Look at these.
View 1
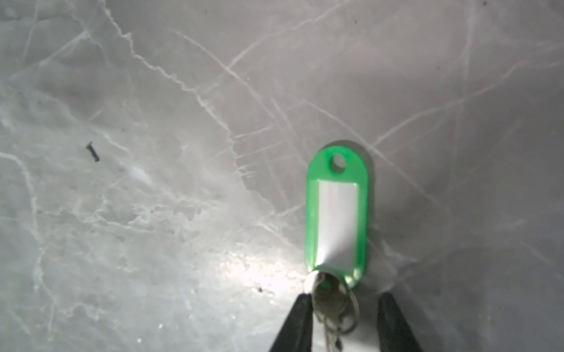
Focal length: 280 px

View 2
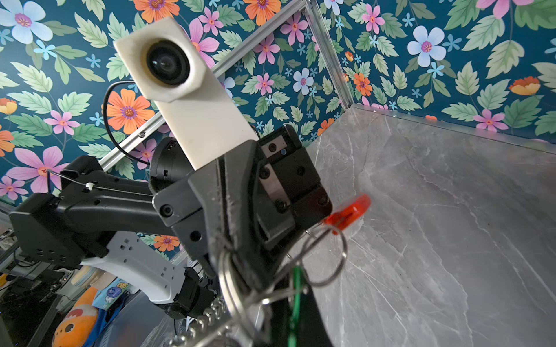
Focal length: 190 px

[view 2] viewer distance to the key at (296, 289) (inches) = 3
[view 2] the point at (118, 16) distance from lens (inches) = 20
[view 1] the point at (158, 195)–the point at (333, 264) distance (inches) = 3
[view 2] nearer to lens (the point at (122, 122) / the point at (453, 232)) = point at (453, 232)
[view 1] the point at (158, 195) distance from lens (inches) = 5
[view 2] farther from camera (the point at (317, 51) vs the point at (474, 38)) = point at (317, 51)
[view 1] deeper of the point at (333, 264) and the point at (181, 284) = point at (181, 284)
